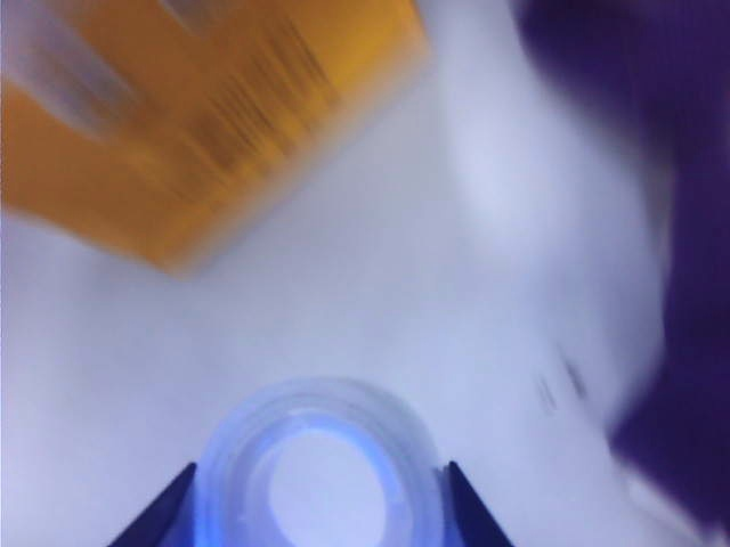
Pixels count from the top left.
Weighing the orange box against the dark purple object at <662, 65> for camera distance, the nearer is the dark purple object.
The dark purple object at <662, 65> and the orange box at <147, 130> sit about 0.153 meters from each other.
